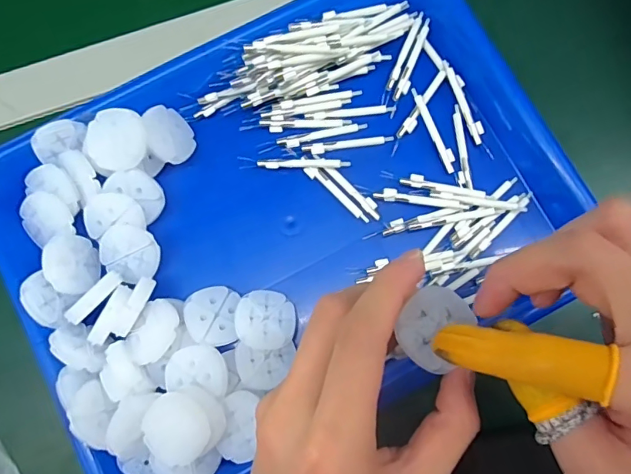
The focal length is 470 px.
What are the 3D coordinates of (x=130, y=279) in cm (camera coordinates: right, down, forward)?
(-11.2, 2.6, 29.2)

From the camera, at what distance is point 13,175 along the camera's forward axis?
0.996 feet

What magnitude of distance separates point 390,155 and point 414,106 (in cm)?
3.6

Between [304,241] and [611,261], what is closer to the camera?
[611,261]

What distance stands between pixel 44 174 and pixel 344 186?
0.183m

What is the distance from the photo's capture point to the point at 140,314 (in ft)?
0.907

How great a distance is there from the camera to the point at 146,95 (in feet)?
1.004

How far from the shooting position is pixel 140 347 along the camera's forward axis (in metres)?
0.270

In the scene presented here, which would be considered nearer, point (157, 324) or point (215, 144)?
point (157, 324)

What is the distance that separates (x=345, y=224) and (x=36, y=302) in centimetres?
18.4

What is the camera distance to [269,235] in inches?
11.86

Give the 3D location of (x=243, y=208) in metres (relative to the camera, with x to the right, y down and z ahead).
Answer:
(-0.046, -0.018, 0.306)

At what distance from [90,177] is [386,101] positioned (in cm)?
19.2

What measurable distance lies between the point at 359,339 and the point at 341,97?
200mm

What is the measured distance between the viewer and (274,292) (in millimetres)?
288

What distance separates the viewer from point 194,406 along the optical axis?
246mm

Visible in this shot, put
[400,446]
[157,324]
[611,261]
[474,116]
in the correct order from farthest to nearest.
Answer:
[474,116]
[157,324]
[400,446]
[611,261]

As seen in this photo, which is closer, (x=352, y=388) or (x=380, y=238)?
(x=352, y=388)

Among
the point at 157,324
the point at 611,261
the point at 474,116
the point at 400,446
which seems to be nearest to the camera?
the point at 611,261

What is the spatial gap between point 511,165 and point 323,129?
125mm

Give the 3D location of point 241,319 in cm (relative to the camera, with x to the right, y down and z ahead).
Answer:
(-4.3, 4.8, 27.5)

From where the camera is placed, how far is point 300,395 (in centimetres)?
17.3

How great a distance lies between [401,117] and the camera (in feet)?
1.020
